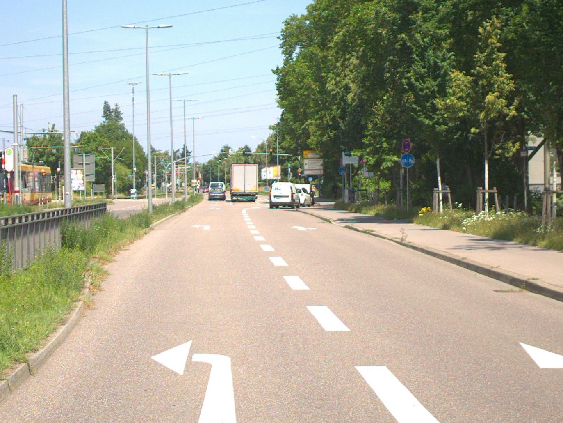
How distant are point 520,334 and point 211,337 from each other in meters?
3.24

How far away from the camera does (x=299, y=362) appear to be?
12.2 m

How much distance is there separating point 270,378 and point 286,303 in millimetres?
7104

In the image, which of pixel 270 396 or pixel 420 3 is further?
pixel 420 3

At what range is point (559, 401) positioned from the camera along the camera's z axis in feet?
33.1

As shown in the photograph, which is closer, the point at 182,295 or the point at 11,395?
the point at 11,395

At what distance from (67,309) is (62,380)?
4.42m

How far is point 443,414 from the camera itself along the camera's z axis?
31.1 ft

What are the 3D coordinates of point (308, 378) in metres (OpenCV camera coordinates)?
(0.22, 1.32, 11.26)

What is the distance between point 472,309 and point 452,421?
8679 millimetres

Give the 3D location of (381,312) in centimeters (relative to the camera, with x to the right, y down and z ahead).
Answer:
(122, 123, 1729)

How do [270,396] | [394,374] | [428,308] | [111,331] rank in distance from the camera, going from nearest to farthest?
[270,396]
[394,374]
[111,331]
[428,308]

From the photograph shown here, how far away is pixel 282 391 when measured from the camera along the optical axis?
34.4 ft

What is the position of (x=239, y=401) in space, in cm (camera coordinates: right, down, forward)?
(-30, 134, 1004)

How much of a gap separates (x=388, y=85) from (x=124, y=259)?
51399 mm

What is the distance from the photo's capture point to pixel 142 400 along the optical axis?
10.1 meters

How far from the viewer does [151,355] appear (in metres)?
12.7

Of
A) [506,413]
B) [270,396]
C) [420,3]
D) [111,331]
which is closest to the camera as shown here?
[506,413]

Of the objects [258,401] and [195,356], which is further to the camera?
[195,356]

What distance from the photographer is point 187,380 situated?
11042mm

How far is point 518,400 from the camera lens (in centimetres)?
1017

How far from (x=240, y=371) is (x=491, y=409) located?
264 cm

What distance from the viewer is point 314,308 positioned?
1768 cm
